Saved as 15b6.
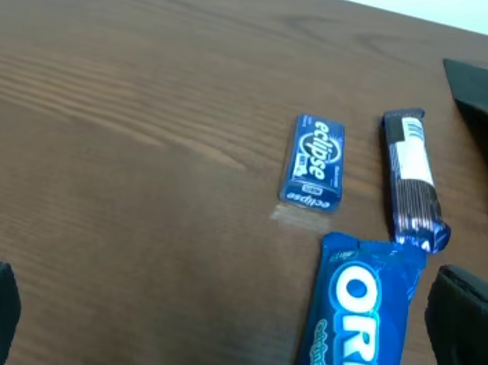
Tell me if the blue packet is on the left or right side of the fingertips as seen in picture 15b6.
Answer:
right
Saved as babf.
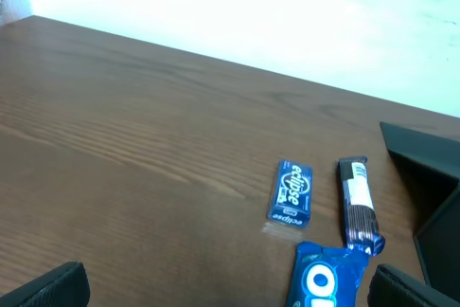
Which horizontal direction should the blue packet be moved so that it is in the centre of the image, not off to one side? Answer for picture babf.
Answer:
left
